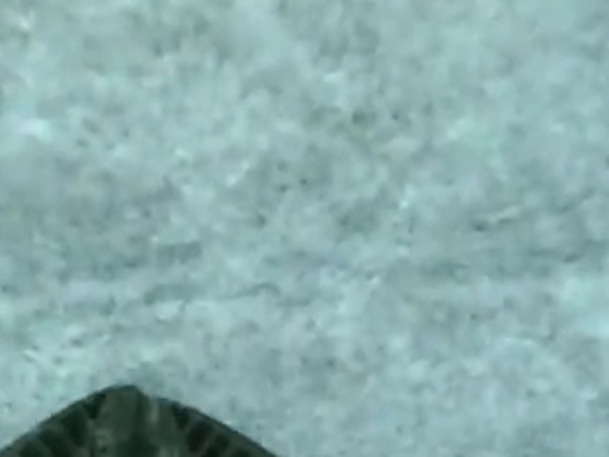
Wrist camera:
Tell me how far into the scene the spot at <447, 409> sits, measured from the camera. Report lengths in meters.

Around 0.118 meters

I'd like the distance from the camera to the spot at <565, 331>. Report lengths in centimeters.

Around 11.8 centimeters

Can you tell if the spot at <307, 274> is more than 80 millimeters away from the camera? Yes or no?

Yes

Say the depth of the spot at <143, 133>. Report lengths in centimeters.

Around 11.3 centimeters

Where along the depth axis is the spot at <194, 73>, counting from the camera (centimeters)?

Around 11.3 centimeters

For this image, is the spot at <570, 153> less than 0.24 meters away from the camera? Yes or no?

Yes

